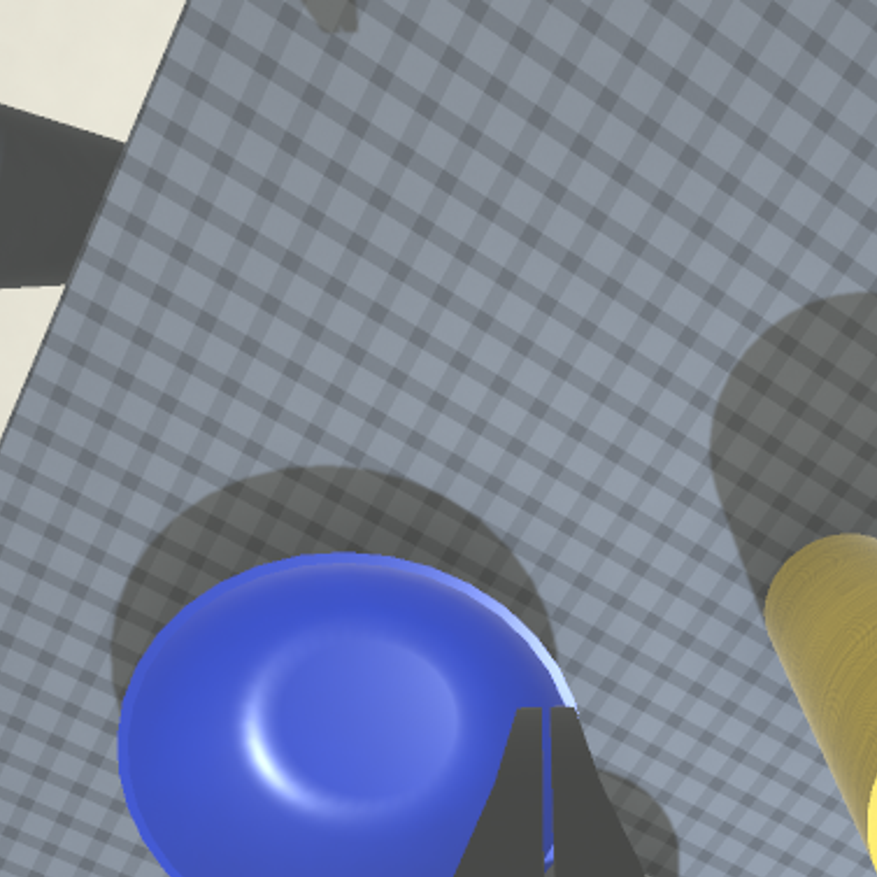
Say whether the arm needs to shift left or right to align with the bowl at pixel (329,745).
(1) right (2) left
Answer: 2
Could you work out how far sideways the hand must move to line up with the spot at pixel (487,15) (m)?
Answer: Left by 0.014 m.
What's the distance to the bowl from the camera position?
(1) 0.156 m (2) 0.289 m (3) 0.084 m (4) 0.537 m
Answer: 2
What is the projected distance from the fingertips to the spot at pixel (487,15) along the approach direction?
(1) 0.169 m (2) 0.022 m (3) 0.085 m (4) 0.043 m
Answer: 1
